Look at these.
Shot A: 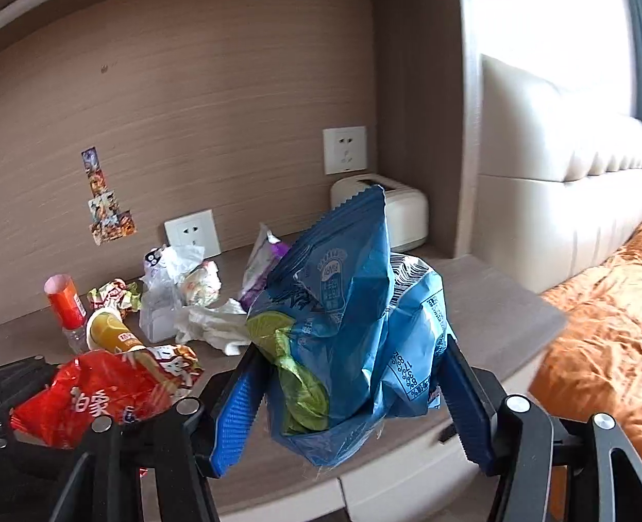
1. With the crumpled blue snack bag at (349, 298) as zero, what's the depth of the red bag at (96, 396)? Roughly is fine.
~1 inch
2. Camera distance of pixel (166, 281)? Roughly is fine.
~17 inches
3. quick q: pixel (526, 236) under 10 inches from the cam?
no
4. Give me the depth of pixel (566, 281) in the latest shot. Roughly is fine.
~26 inches
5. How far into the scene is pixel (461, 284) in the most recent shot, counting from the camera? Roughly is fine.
~16 inches
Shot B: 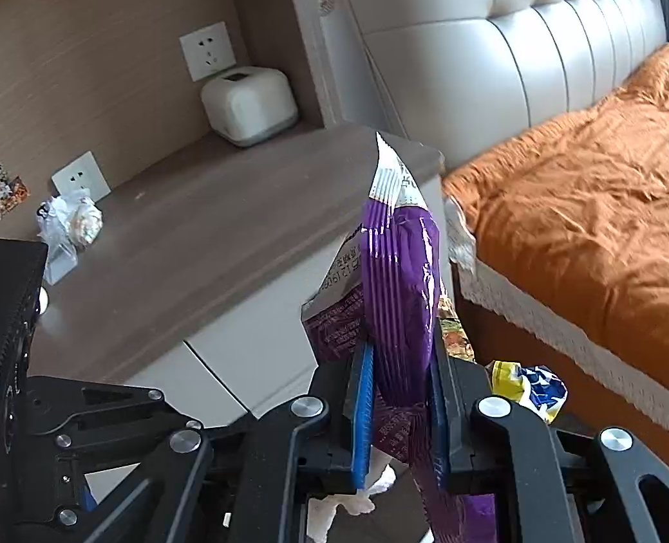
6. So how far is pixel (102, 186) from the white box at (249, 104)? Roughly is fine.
~12 inches
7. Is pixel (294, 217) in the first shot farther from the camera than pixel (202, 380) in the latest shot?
yes
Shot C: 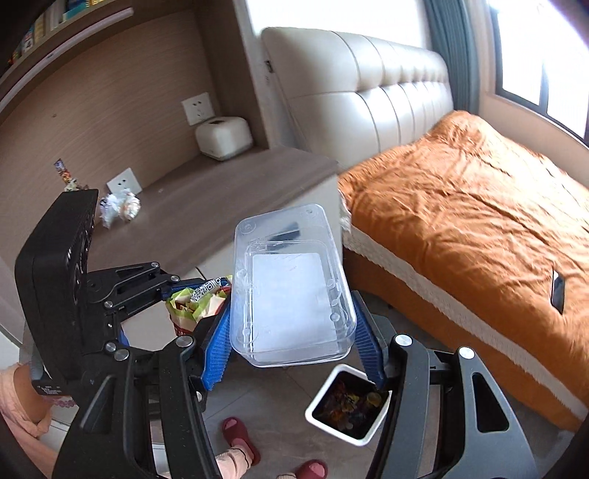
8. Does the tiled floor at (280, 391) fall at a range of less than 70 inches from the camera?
yes
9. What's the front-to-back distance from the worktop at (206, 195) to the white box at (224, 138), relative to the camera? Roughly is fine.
~3 inches
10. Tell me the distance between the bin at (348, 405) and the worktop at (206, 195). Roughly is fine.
~32 inches
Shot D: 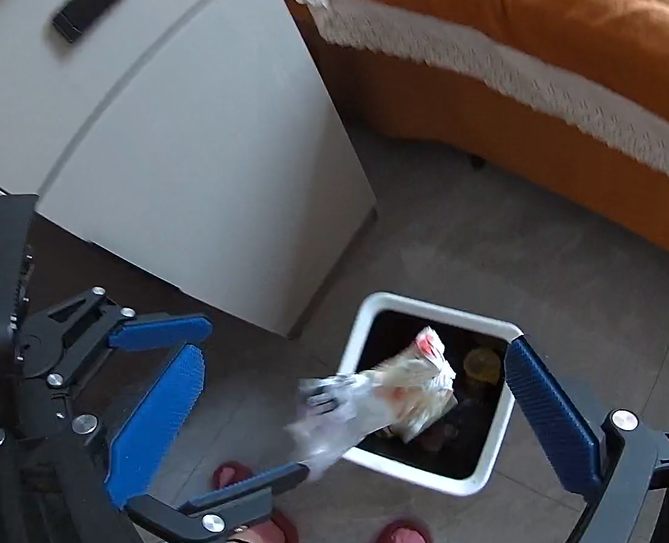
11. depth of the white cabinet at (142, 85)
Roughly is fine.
~11 inches
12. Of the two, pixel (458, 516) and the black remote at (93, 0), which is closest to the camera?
the black remote at (93, 0)
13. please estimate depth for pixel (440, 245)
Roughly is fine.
~30 inches
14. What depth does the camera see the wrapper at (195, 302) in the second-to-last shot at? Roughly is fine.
~6 inches
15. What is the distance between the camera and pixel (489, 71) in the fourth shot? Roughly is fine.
~17 inches
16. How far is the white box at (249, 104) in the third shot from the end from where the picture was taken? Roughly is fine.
~20 inches
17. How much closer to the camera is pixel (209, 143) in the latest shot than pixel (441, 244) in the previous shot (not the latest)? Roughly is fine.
8 inches
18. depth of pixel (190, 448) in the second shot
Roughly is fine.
~3 inches
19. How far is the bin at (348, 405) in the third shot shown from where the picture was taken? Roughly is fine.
~26 inches
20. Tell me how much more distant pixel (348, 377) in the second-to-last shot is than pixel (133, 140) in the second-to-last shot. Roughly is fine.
~5 inches
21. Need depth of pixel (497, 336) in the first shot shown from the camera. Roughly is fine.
~12 inches
